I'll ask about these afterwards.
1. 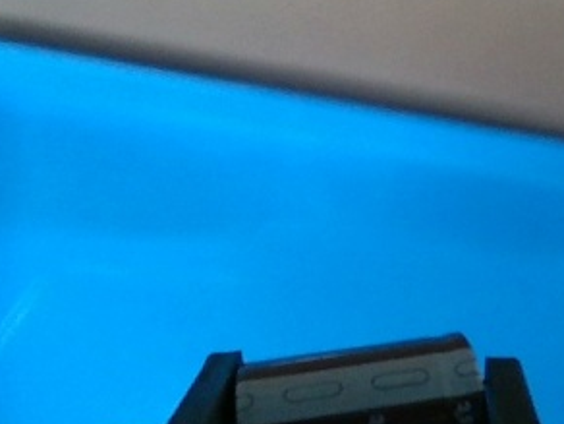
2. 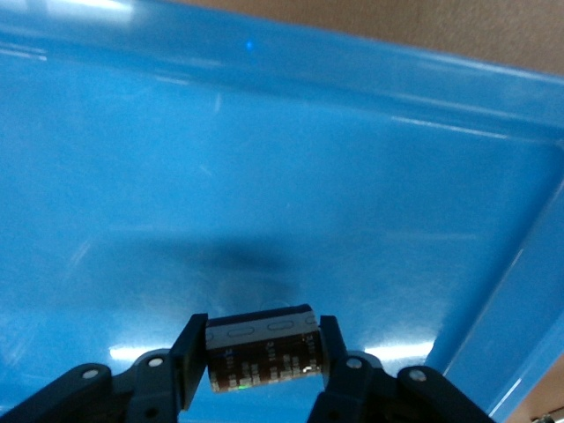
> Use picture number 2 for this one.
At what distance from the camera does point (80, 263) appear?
6.3 inches
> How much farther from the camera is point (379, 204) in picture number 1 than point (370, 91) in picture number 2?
6.3 inches
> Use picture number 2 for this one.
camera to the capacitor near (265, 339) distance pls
5.2 inches
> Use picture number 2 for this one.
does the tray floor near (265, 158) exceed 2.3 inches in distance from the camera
yep
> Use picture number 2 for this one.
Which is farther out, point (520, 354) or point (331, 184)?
point (520, 354)
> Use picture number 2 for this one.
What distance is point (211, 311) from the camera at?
7.1 inches
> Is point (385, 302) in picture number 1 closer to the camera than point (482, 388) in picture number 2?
nope
